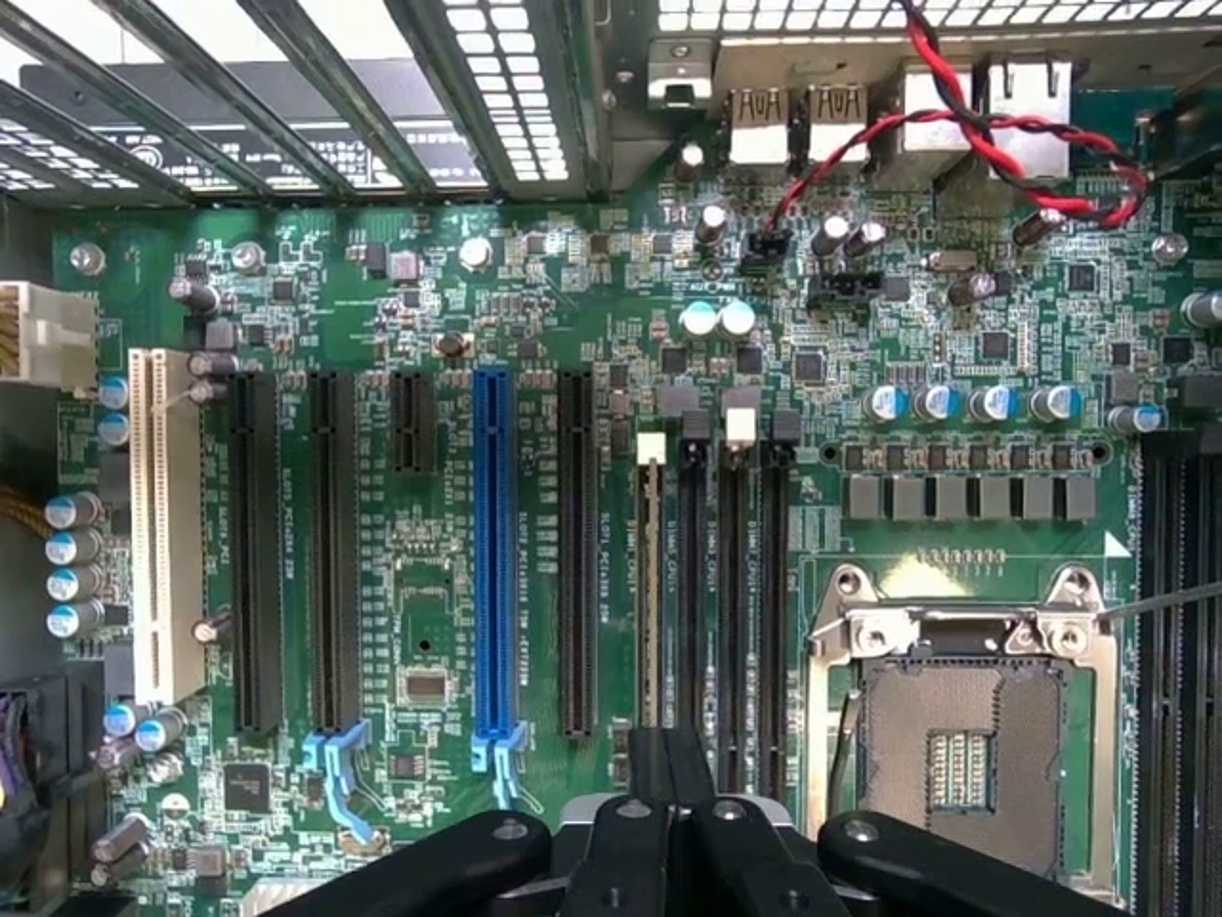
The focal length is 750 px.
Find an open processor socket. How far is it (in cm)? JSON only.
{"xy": [955, 736], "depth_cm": 18.7}
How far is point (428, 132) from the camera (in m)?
0.189
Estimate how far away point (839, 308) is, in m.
0.187
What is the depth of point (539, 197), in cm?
18.6
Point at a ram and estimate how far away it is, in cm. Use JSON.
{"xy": [653, 593], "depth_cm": 18.5}
